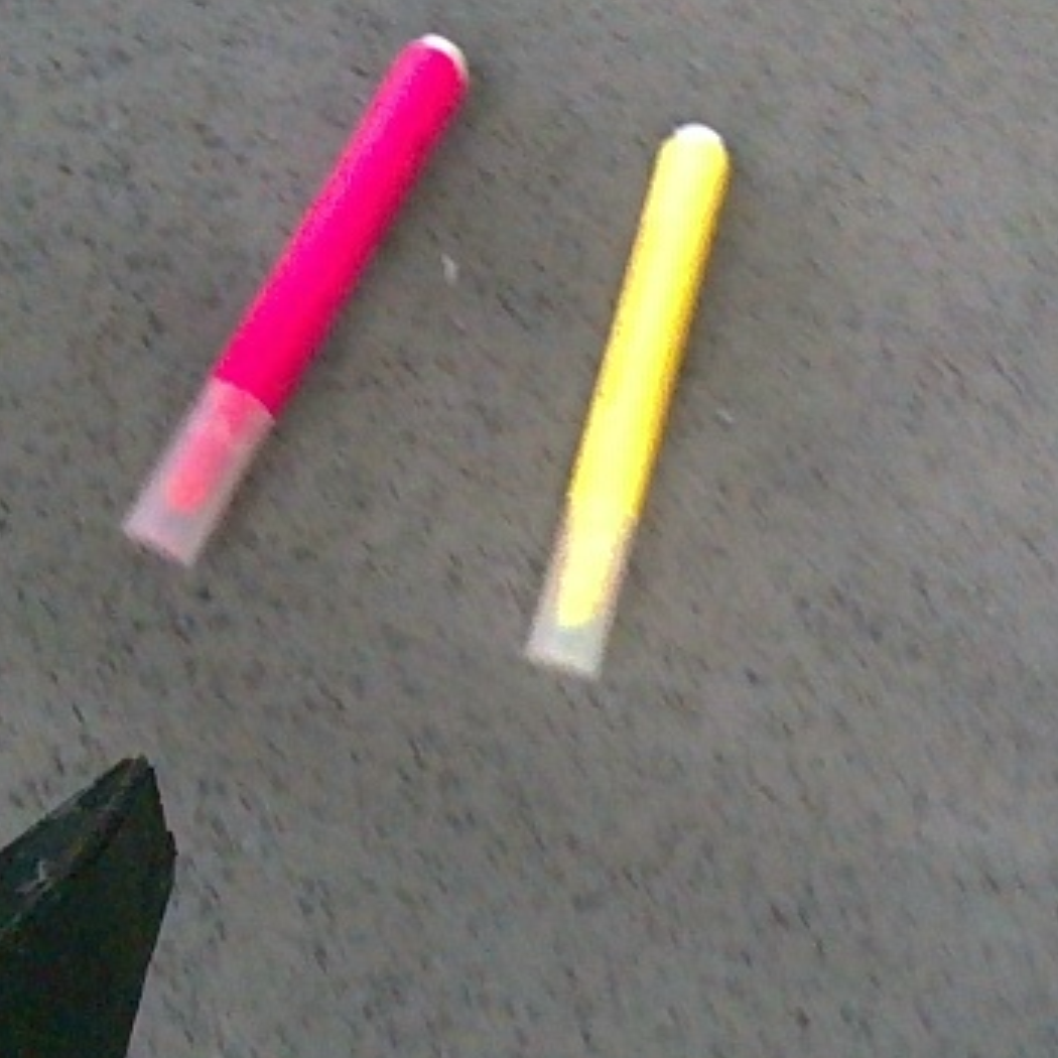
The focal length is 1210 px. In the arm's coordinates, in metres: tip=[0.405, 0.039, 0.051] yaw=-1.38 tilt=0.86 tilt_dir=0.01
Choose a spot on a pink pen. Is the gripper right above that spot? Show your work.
Pink pen: pixel (273, 349)
Where the gripper would land: (423, 875)
Error right in the image ≈ -0.038 m
Error up in the image ≈ 0.106 m
Image right, in the arm's axes = (cos(yaw), sin(yaw)) = (cos(-1.38), sin(-1.38)) = (0.190, -0.982)
Image up, in the arm's axes = (-sin(yaw), cos(yaw)) = (0.982, 0.190)
Move = error right * image right + error up * image up = -0.038 * (0.190, -0.982) + 0.106 * (0.982, 0.190) = (0.097, 0.057) m
Target = tip + move = (0.405, 0.039) + (0.097, 0.057) = (0.502, 0.096) m
Length of the move = sqrt(0.097^2 + 0.057^2) = 0.113 m
Lined up (within 0.02 m)? 0.113 >= 0.02, so no
